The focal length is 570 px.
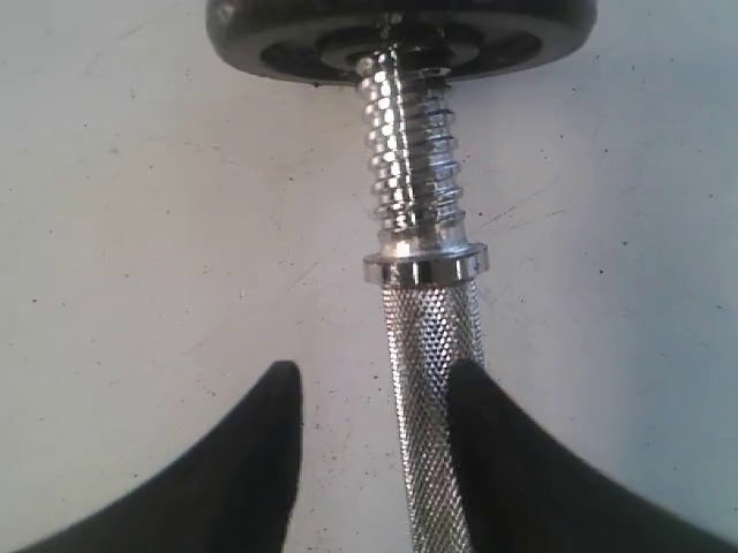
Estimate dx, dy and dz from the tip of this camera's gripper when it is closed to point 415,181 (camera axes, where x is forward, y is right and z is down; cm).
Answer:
(1.5, 1.0, -4.8)

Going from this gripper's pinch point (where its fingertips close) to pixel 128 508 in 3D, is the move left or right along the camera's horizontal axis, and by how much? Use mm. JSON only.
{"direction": "left", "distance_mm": 30}

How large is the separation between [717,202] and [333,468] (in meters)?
0.170

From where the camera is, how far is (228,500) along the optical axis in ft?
0.227

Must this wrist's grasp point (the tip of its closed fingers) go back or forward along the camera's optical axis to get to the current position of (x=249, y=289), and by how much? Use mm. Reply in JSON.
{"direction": "forward", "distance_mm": 84}

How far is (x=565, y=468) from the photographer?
0.253ft

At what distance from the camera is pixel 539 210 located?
0.676 ft

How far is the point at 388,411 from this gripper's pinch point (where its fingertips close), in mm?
95

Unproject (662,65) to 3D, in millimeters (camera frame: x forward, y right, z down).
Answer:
(205, 106, -67)

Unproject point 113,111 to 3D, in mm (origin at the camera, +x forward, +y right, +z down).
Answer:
(195, -86, -48)

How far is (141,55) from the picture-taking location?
19.5 centimetres

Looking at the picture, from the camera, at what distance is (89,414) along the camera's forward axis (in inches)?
7.88

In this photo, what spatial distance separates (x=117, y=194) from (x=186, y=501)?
152mm

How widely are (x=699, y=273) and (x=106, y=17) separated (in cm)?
22.6

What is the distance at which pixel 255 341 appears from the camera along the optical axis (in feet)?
0.673

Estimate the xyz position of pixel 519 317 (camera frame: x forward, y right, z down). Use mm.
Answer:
(206, 55, 24)

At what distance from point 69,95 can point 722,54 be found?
0.230 metres

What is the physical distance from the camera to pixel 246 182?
0.661 ft

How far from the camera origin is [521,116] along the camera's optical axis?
0.205 metres

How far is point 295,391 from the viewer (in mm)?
107

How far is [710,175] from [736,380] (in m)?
0.076

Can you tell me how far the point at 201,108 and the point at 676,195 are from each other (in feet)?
0.564
